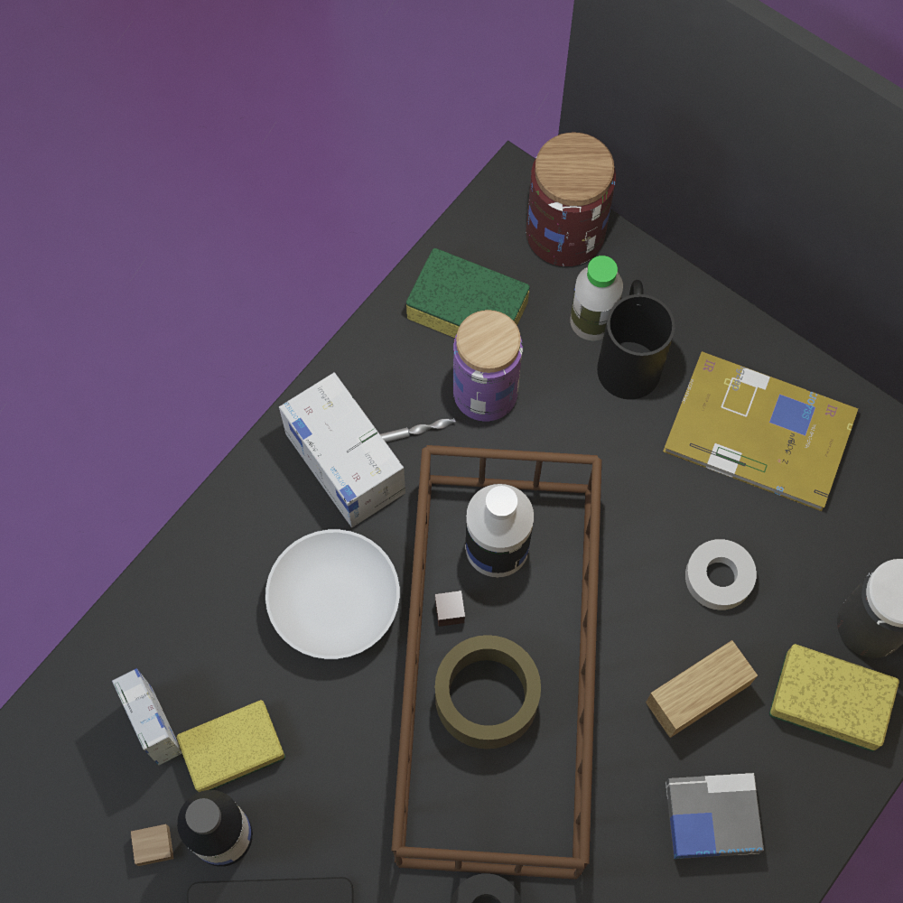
Checking: how far is the bottle at pixel 595,297 from my camera right now? Give it in m.
Roughly 1.64 meters.
If you stretched a string from the bottle at pixel 595,297 straight to the sponge at pixel 230,747, how long would it be? Give it in m.
Roughly 0.59 meters.
how far away is the sponge at pixel 230,747 from the camera in this shot
Give it in m.
Roughly 1.54 meters.
What's the camera's distance to the book at pixel 761,431? Give it in m.
Roughly 1.67 meters.
In this picture, how far from the camera is the spot at 588,630? Give it in m.
Roughly 1.51 meters.
Please report the distance between the lens and the spot at 349,610. Give it in m.
Roughly 1.61 meters.
